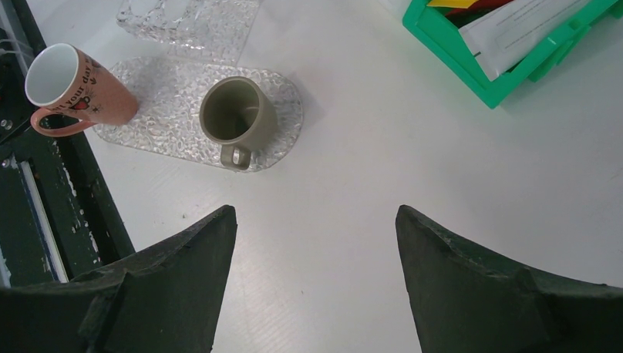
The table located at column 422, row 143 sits 310 millimetres from the camera.
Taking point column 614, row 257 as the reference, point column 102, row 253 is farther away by 134 millimetres.
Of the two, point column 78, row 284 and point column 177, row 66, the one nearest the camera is point column 78, row 284.
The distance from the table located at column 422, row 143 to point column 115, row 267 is 278 millimetres.
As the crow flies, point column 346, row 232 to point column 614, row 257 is 211 millimetres.
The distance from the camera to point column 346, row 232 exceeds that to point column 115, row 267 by 227 millimetres.
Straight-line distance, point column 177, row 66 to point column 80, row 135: 162 millimetres.
